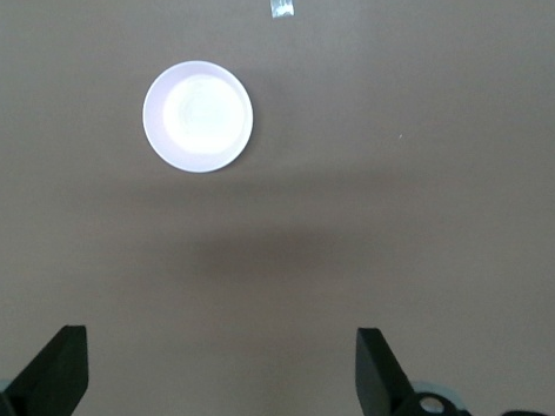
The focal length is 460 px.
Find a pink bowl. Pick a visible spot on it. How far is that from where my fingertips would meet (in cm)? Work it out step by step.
Where the fingertips would meet: pixel (224, 335), depth: about 16.4 cm
Pink bowl: pixel (199, 114), depth: about 53.2 cm
Ahead = object depth - fingertip depth = 53.2 - 16.4 = 36.8 cm
Right of the fingertips: about -5.2 cm
Down from the fingertips: about -12.0 cm
Distance = sqrt(ahead^2 + right^2 + down^2) = sqrt(36.8^2 + (-5.2)^2 + (-12.0)^2) = 39.1 cm
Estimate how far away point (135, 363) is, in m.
0.596
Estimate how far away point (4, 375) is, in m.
0.607
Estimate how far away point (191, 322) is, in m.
0.582
